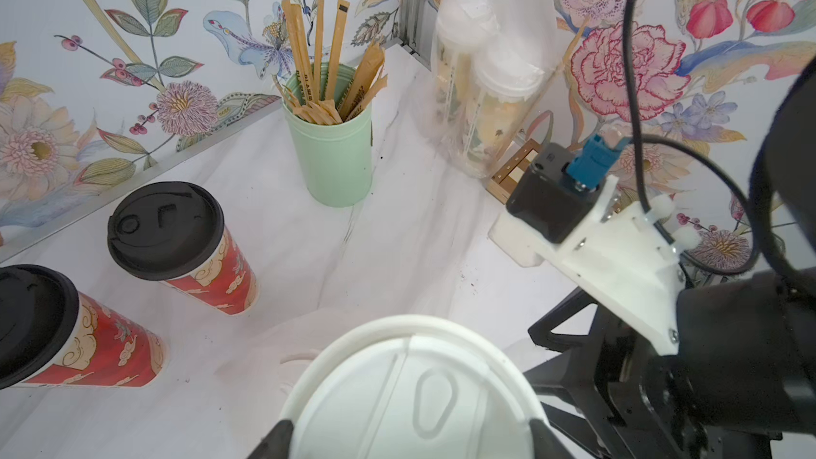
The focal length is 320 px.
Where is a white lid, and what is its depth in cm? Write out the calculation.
Position in the image: (412, 406)
Opposite edges: (293, 433), (530, 433)
Span in pixels = 530 - 293 = 237 px
Physical span ≈ 6.3 cm
Distance = focal length · physical span / span in pixels = 320 · 6.3 / 237 = 8.5 cm
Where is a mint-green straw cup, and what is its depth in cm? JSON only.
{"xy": [331, 148], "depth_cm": 38.8}
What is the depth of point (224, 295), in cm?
35.1
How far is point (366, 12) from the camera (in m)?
0.628
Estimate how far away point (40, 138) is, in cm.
40.6
